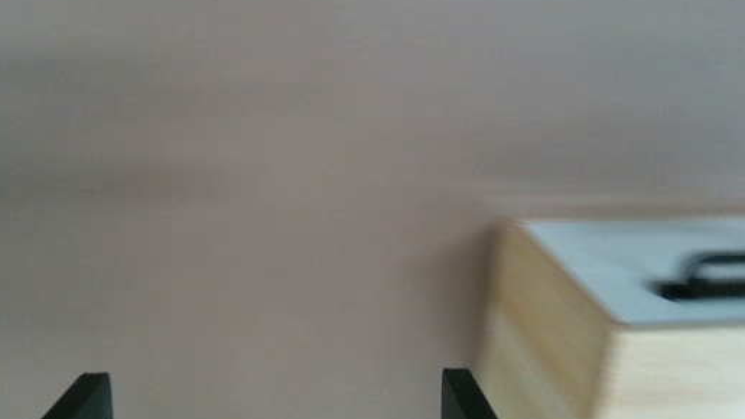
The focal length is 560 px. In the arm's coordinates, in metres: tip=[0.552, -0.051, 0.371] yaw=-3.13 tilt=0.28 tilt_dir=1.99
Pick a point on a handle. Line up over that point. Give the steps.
Handle: at (696, 286)
Going straight down, the gripper lands at: (254, 98)
Gap right in the picture ≈ 0.330 m
Gap up in the picture ≈ -0.125 m
Picture right, in the arm's axes = (cos(yaw), sin(yaw)) = (cos(-3.13), sin(-3.13)) = (-1.000, -0.012)
Picture up, in the arm's axes = (-sin(yaw), cos(yaw)) = (0.012, -1.000)
Move = gap right × picture right + gap up × picture up = 0.330 × (-1.000, -0.012) + (-0.125) × (0.012, -1.000) = (-0.332, 0.121) m
Target = tip + move = (0.552, -0.051) + (-0.332, 0.121) = (0.220, 0.070) m
Length of the move = √((-0.332)² + 0.121²) = 0.353 m
Already lined up (within 0.02 m)? 0.353 ≥ 0.02, so no
